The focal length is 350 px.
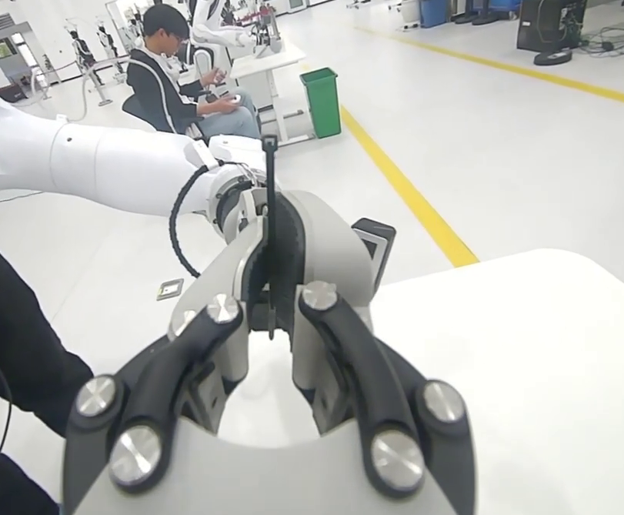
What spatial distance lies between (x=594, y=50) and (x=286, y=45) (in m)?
2.483

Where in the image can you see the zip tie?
[271, 205]

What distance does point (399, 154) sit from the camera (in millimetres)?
2216

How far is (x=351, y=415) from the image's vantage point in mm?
75

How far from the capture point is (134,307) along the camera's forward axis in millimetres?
1639

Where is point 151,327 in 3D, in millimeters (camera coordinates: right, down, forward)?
(-742, 311, 1530)

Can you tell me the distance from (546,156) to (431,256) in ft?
3.295

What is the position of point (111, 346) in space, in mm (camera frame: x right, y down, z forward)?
(-897, 390, 1479)

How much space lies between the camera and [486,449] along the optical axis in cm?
38.2

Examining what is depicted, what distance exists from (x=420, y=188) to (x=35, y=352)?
70.30 inches

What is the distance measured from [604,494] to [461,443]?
0.383 metres

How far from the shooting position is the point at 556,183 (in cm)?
175.9

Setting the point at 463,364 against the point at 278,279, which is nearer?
the point at 278,279

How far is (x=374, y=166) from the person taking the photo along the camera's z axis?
2.168m

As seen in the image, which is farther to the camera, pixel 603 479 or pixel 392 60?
pixel 392 60

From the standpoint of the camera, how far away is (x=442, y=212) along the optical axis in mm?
1733

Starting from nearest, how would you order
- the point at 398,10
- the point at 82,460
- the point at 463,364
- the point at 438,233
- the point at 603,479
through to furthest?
the point at 82,460
the point at 603,479
the point at 463,364
the point at 438,233
the point at 398,10

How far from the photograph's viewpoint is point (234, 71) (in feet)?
7.953
